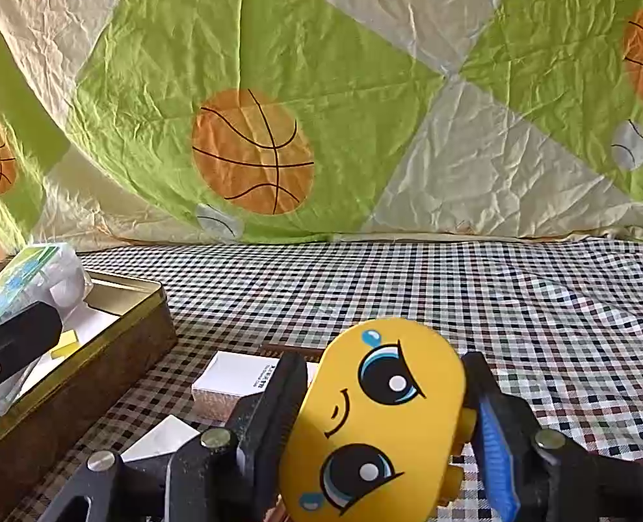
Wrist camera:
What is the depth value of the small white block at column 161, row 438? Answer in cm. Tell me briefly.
Looks like 19.8 centimeters.
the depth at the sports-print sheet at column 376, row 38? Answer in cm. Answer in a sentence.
That's 39.7 centimeters.
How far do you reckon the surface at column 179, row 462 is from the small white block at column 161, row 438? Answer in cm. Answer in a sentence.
The distance is about 15.3 centimeters.
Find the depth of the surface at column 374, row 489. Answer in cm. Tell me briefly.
Roughly 7.8 centimeters from the viewpoint.
